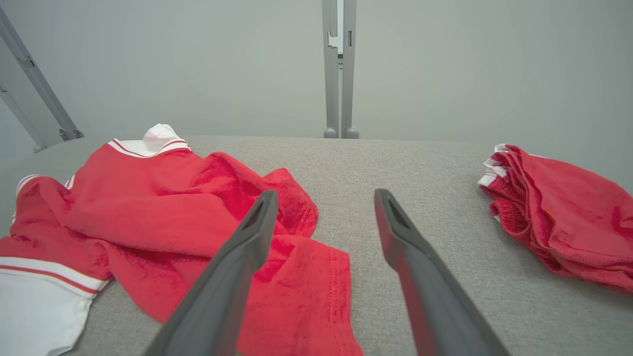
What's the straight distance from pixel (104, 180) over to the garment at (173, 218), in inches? approx 7.0 in
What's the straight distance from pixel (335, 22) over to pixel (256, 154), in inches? approx 16.8 in
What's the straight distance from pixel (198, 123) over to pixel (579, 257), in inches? approx 36.4 in
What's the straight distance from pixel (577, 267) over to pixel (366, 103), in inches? approx 23.8 in
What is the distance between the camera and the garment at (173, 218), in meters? It's about 0.230 m away.
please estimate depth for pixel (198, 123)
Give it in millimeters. I'd estimate 830 mm.
